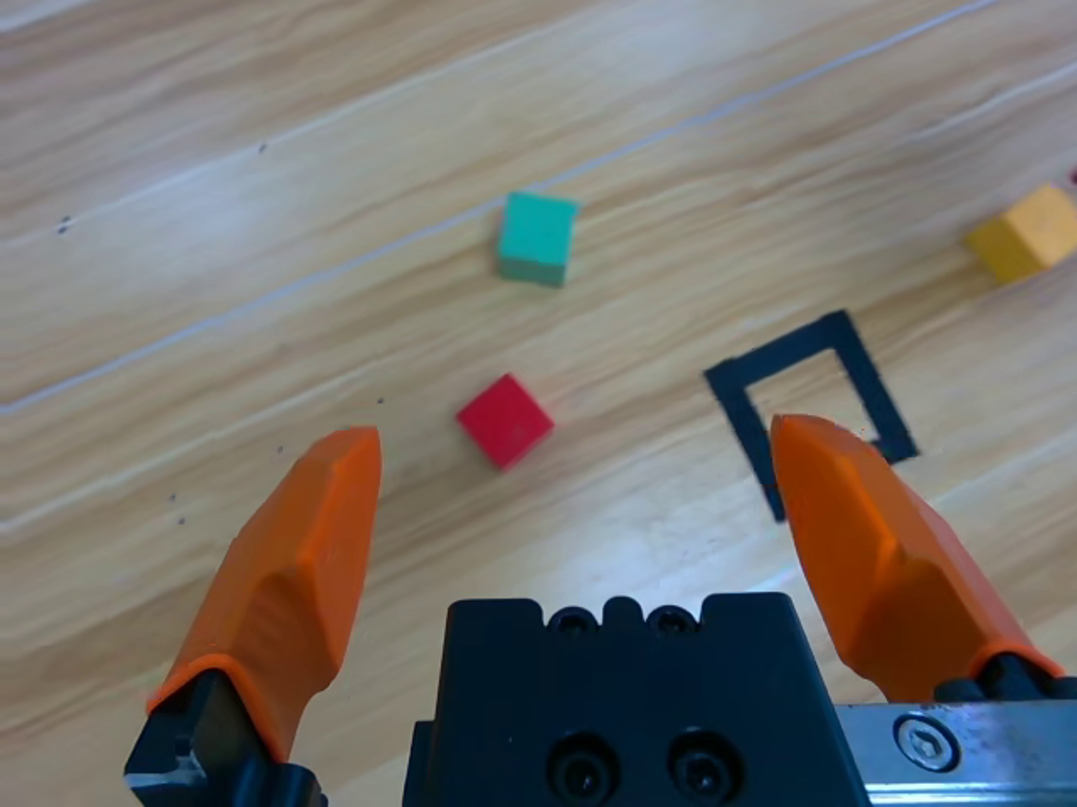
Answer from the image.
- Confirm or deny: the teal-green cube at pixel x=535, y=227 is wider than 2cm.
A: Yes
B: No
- A: Yes
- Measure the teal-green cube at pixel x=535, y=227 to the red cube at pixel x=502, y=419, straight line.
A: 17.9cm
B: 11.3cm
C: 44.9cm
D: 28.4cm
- B: 11.3cm
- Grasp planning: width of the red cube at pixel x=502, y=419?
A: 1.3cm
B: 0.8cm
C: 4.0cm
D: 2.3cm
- C: 4.0cm
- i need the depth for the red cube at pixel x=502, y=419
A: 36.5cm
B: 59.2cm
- A: 36.5cm
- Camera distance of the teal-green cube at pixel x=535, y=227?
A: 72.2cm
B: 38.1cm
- B: 38.1cm
